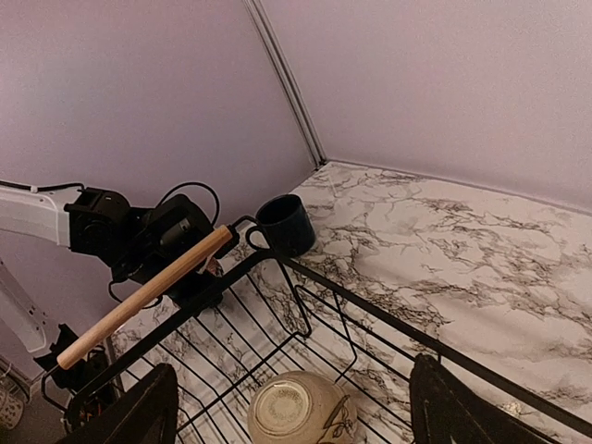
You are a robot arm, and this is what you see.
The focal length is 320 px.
[request] How far off are the gripper fingertips from the beige bowl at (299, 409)? Use a full sentence.
[reply] Distance from the claw tips to the beige bowl is estimated at 205 millimetres.
[request] Which of the handle at (215, 240) and the mug at (284, 226) sits nearer to my fingertips? Use a full sentence.
[reply] Of the handle at (215, 240) and the mug at (284, 226), the one with less distance to the fingertips is the handle.
